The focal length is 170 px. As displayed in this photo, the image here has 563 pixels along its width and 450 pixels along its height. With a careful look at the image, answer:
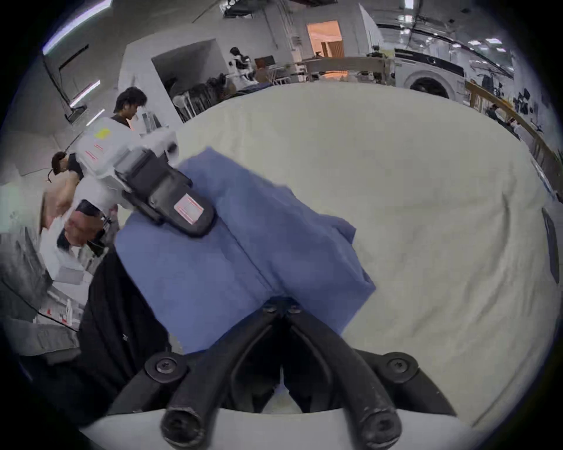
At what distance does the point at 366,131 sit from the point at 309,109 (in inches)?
7.49

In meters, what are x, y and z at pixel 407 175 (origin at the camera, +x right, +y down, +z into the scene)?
(0.155, -0.061, 0.162)

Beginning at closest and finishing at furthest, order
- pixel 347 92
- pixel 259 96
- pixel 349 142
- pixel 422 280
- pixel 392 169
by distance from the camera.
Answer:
pixel 422 280 < pixel 392 169 < pixel 349 142 < pixel 347 92 < pixel 259 96

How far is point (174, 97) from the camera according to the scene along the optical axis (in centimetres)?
266.5

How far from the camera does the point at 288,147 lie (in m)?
0.247

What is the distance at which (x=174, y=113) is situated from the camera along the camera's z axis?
2.961 m

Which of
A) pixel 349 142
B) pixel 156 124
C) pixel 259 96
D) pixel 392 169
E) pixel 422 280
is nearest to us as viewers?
pixel 422 280

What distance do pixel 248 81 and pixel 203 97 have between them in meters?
1.654

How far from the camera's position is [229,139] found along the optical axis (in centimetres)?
33.5

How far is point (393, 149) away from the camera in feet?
0.633

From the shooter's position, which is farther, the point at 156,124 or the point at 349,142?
the point at 156,124

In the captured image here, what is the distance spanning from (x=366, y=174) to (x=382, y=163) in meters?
0.036

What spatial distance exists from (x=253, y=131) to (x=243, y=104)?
422mm

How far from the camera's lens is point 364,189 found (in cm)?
16.5

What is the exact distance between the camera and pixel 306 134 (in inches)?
10.45

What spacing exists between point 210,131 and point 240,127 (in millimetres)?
124

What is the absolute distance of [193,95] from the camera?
9.691ft

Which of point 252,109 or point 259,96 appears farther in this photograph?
point 259,96

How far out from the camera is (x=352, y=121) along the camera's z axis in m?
0.265

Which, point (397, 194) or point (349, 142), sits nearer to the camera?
point (397, 194)

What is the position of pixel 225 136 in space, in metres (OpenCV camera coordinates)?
(-0.135, -0.214, 0.354)

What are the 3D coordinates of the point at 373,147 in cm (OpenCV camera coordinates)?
(13.6, -11.5, 20.5)

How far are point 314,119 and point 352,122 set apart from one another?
8.3 centimetres
